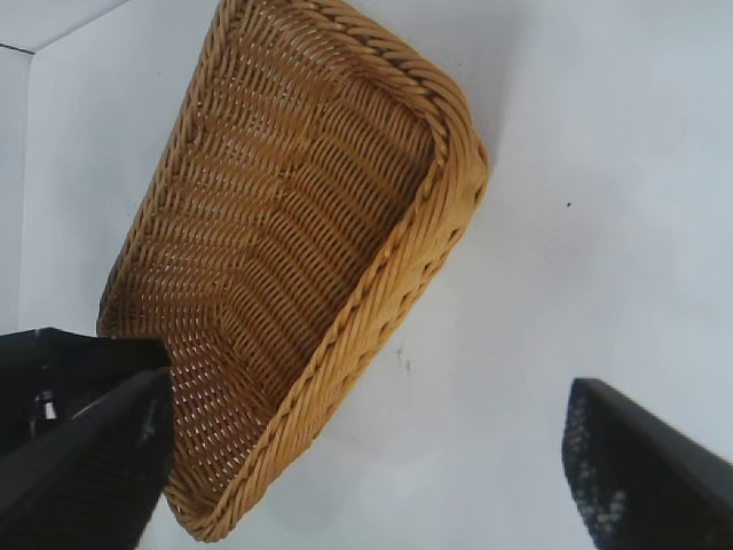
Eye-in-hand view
Identify whichever of the surface at <640, 251> and the surface at <314, 62> lies farther from the camera.
The surface at <314, 62>
What's the depth of the surface at <332, 246> in this frame (inches)?
About 14.7 in
Determine whether the surface at <347, 124> is positioned at a distance of less than 7.6 in from the camera.
Nope
Would the surface at <299, 503> be more than 8.5 in from the camera in this shot?
Yep
